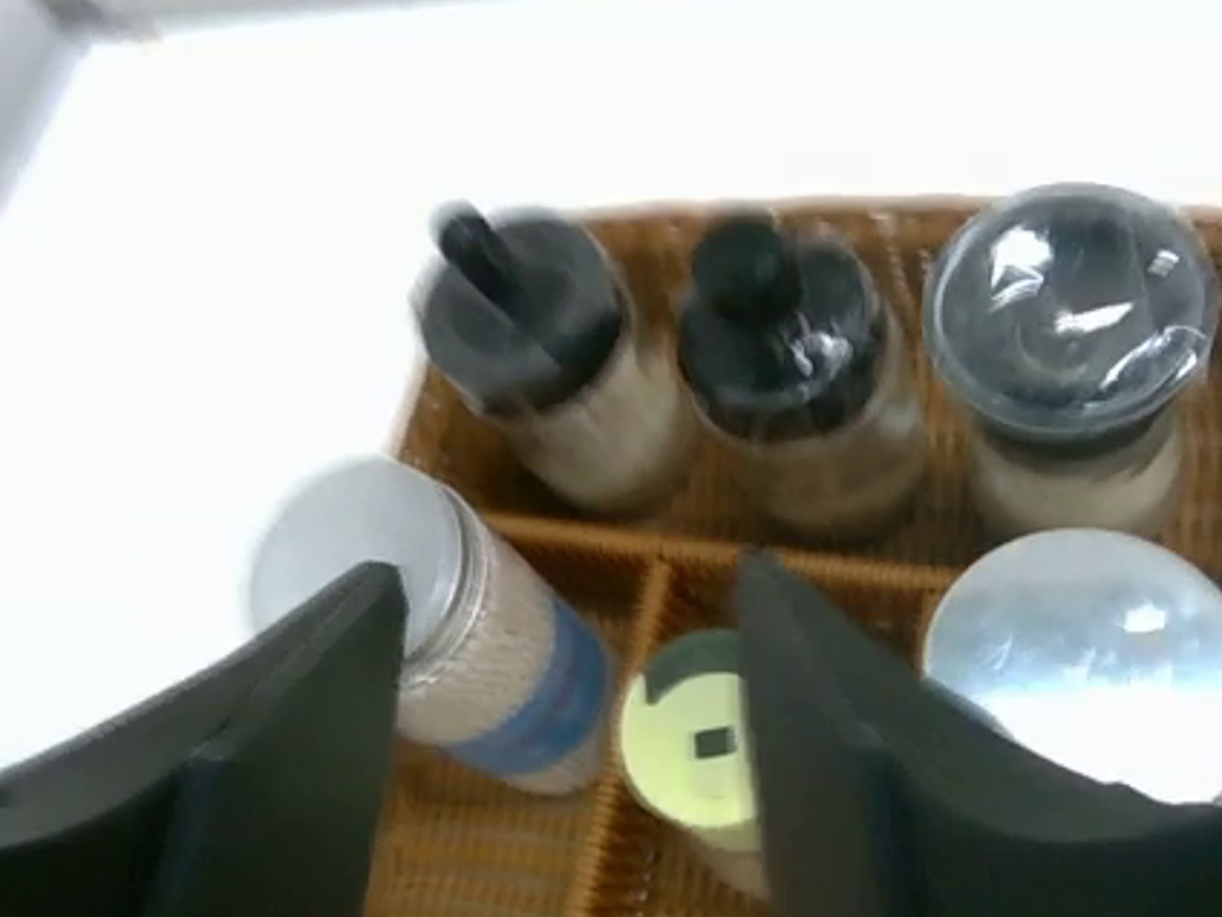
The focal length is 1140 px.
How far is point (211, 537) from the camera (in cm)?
48.7
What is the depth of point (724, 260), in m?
0.282
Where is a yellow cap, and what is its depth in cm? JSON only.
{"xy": [687, 756], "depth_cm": 26.5}
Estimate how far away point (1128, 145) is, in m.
0.429
